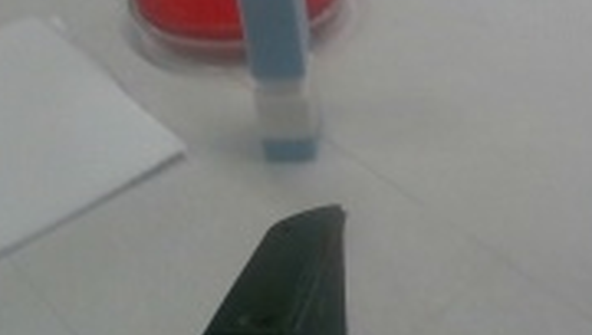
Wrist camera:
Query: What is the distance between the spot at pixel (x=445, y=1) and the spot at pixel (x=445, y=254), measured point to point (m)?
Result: The distance is about 0.134 metres.
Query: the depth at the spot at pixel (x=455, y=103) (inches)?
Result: Looks like 9.3 inches.
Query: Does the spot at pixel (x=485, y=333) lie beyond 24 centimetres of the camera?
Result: no
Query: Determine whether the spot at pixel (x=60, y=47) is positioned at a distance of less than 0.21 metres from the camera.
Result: no
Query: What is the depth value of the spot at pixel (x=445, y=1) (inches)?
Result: Its depth is about 11.3 inches.
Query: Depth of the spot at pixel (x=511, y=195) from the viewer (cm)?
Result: The camera is 20.2 centimetres from the spot at pixel (x=511, y=195).
